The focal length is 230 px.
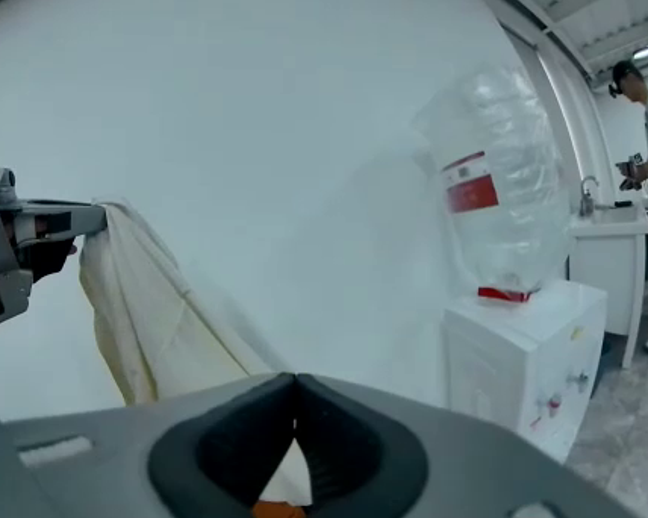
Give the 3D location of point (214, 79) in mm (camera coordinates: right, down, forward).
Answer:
(-250, -432, 424)

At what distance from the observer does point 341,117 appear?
530 mm

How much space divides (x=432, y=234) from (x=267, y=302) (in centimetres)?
47.8

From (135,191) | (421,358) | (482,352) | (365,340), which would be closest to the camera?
(135,191)

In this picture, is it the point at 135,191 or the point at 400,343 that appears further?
the point at 400,343

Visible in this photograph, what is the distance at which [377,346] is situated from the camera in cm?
56.6

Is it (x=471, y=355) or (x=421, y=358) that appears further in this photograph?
(x=421, y=358)

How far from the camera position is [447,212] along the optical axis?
0.64m

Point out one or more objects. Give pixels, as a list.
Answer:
- dispenser (523, 344)

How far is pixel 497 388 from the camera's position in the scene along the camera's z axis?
37.6 centimetres

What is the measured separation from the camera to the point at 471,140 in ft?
1.19

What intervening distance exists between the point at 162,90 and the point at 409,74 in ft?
2.35

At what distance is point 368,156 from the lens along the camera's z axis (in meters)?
0.55

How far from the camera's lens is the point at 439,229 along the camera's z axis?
2.061 feet

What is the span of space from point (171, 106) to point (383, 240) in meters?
0.60

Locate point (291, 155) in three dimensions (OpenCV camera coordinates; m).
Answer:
(-0.071, -0.237, 0.490)

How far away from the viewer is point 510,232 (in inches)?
13.90

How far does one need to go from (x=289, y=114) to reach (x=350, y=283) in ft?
1.41
